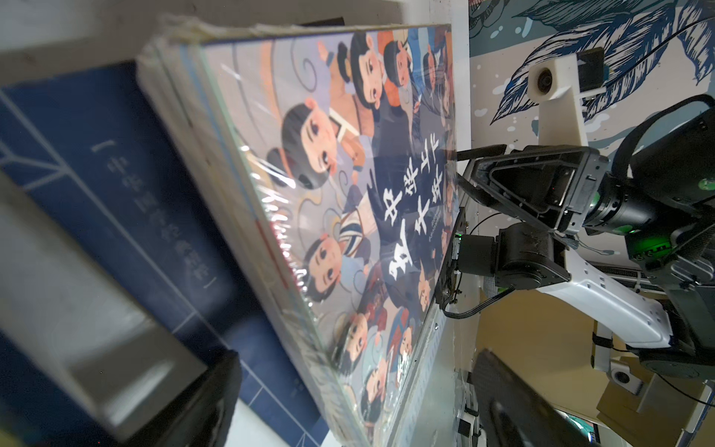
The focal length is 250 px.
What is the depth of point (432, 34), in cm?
16.6
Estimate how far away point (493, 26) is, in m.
0.506
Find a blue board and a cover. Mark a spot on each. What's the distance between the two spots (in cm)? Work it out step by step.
Blue board: at (88, 152), depth ≈ 6.2 cm
Cover: at (333, 107), depth ≈ 8.0 cm
Difference across the image ≈ 6.2 cm
Depth difference = 8.0 - 6.2 = 1.8 cm
Total distance = √(difference across the image² + depth difference²) = √(6.2² + 1.8²) = 6.5 cm
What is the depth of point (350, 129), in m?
0.089
